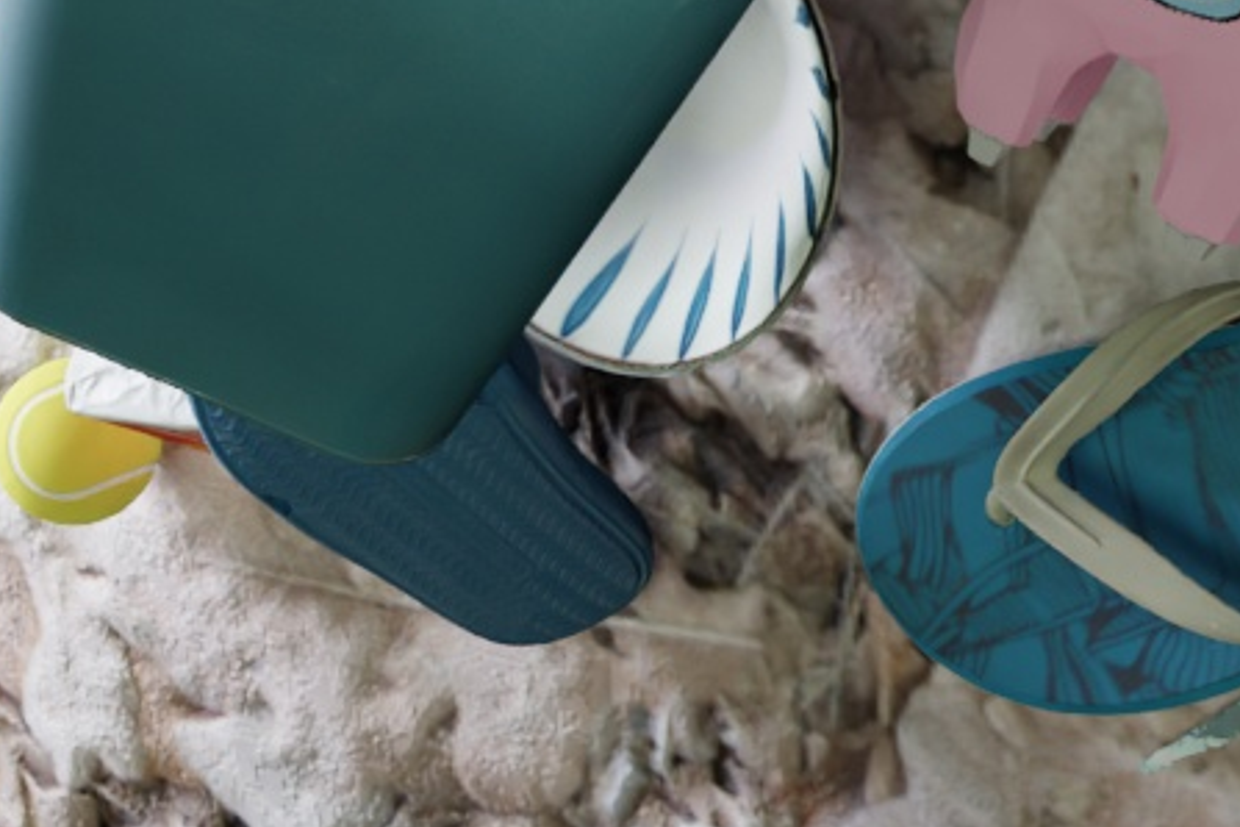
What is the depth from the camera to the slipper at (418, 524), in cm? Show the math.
Edge pixels: (195, 401), (652, 568)
Physical size parallel to the image plane ≈ 16.4 cm
Size in pixels = sqrt((652 - 195)^2 + (568 - 401)^2) = 487 px
Focal length ≈ 2550 px
Depth = focal length * physical size / size in pixels = 2550 * 16.4 / 487 = 85.9 cm
